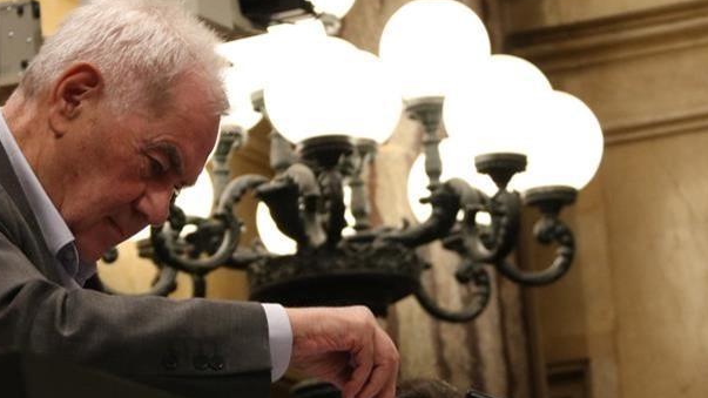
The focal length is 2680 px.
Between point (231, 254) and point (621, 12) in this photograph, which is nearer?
point (231, 254)

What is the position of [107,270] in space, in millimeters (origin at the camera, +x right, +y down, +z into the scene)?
(-826, 240, 8953)

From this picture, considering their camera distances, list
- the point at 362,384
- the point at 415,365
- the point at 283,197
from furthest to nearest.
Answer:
the point at 415,365 > the point at 283,197 > the point at 362,384

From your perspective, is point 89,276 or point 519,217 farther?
point 519,217

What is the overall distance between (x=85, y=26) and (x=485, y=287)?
13.1ft

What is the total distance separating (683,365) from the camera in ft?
31.1

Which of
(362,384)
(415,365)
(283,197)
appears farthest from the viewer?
(415,365)

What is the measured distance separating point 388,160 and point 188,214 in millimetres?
1329

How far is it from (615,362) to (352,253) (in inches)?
101

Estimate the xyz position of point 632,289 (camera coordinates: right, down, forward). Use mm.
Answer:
(998, 325, 9676)

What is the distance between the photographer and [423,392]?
5464 millimetres

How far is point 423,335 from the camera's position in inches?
340

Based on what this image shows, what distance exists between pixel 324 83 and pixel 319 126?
0.12 m

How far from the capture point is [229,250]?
737cm

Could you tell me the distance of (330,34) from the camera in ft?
27.0

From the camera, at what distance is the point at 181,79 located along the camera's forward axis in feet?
12.7

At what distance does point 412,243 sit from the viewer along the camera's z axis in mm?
7368

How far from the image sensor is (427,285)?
855 centimetres

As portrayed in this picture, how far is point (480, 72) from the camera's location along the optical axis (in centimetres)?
750

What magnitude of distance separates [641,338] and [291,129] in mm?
2772

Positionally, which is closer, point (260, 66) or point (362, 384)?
point (362, 384)

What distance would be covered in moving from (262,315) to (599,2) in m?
6.38

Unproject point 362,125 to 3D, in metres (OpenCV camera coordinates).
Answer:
(0.02, -0.20, 7.21)
